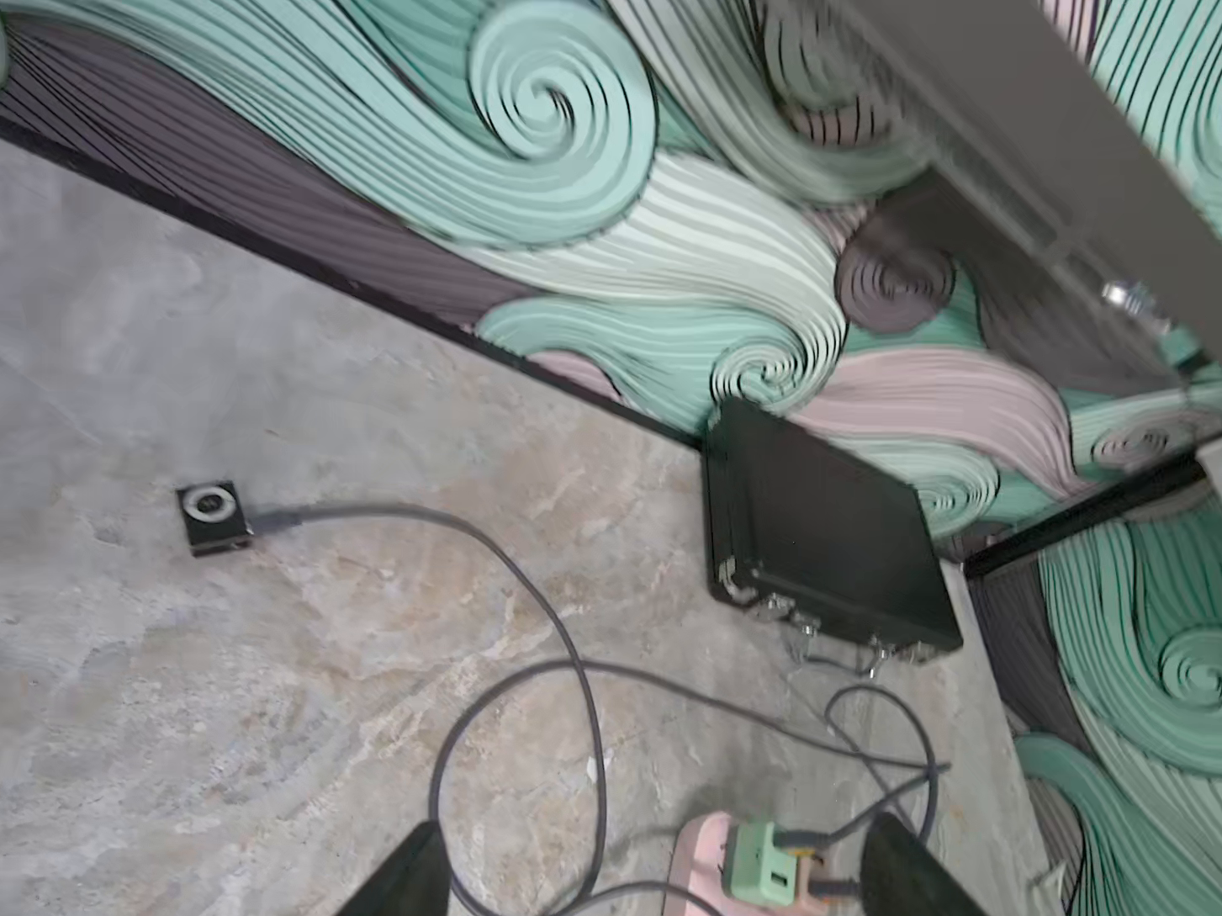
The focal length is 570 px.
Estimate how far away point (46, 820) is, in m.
0.25
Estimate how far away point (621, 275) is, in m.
0.50
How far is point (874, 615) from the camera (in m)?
0.54
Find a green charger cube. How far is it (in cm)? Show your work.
Location: (759, 868)
Endpoints: (727, 859), (798, 867)
Apparent size = √((798 − 727)² + (867 − 859)²) = 71 px
True size ≈ 4.5 cm
Distance = focal length × true size ÷ apparent size = 570 × 4.5 ÷ 71 = 36.1 cm
